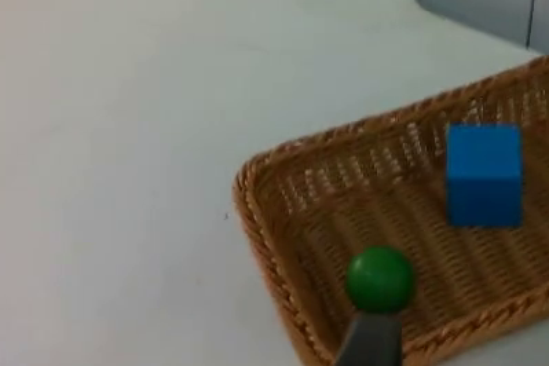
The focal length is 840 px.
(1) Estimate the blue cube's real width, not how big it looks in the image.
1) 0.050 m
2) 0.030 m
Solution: 1) 0.050 m
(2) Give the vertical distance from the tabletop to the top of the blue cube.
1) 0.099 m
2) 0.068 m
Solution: 2) 0.068 m
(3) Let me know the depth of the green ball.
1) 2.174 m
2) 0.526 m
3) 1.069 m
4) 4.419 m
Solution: 2) 0.526 m
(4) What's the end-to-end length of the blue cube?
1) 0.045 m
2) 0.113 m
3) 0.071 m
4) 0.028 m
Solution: 3) 0.071 m
